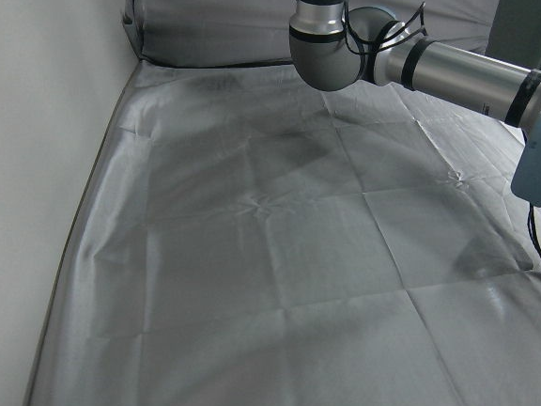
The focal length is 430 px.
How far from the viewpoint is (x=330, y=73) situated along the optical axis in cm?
74.0

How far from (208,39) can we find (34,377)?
0.901m

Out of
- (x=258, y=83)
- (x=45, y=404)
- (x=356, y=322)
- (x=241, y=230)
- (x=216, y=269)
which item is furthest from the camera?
(x=258, y=83)

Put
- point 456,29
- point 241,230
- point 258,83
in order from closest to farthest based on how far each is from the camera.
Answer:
point 241,230 → point 258,83 → point 456,29

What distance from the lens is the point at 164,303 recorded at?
23.15 inches

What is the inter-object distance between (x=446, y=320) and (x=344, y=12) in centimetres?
48.6

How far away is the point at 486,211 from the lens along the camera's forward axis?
0.721m

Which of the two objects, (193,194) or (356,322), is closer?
(356,322)

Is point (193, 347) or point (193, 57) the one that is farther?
point (193, 57)

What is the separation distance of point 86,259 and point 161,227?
120mm

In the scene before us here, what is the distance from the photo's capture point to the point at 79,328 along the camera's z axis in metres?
0.550

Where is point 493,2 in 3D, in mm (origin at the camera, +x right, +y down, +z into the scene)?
(592, -532, 1143)

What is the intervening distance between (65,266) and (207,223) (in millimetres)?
214

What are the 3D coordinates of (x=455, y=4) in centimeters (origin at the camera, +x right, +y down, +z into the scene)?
(48.6, -52.0, 113.1)

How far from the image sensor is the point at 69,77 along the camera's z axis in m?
0.662

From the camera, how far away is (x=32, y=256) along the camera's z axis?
0.525 meters

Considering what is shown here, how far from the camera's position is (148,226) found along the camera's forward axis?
27.05 inches

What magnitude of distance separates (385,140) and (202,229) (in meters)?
0.424

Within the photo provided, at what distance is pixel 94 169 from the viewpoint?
73.9 cm

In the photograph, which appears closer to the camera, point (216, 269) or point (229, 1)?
point (216, 269)

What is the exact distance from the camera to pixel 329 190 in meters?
0.764

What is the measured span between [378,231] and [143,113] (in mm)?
531

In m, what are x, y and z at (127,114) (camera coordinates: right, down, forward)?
(-0.287, -0.178, 0.875)
